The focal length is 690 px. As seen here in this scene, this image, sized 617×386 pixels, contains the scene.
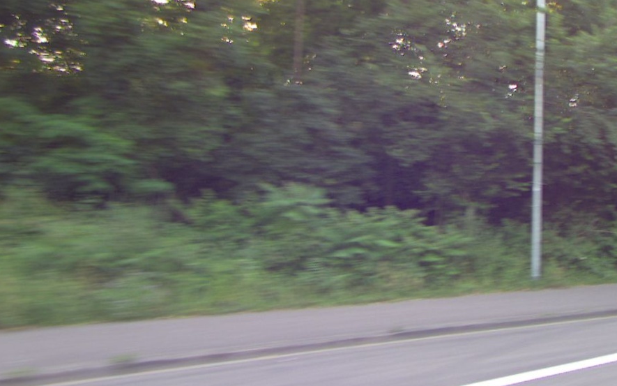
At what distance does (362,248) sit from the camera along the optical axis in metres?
13.3

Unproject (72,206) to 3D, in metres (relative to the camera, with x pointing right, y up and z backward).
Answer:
(-5.03, -0.28, -15.29)

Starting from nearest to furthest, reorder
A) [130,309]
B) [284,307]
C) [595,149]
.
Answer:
1. [130,309]
2. [284,307]
3. [595,149]

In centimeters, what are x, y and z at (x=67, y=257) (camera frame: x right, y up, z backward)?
(-344, -91, -1021)

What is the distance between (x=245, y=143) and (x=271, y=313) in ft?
17.4

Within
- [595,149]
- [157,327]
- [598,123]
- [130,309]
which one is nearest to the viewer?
[157,327]

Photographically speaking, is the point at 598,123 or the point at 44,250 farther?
the point at 598,123

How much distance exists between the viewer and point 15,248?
10284 mm

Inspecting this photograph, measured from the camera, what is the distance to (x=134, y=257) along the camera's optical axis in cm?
1090

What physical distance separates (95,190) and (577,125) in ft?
37.6

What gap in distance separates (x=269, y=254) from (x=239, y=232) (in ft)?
5.32

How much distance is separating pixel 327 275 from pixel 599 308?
16.4 feet

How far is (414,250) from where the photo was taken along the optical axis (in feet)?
47.6

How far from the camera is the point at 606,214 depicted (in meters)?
20.1

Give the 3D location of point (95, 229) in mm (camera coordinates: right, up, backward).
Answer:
(-3293, -554, -11058)

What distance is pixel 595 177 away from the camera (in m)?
18.6

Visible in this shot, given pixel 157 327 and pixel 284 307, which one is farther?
pixel 284 307

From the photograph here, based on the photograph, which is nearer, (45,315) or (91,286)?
(45,315)

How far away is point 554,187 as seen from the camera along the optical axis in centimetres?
1987

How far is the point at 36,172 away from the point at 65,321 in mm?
6608

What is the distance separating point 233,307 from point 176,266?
1572mm

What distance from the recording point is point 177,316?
10.5 m

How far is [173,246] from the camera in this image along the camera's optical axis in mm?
11864
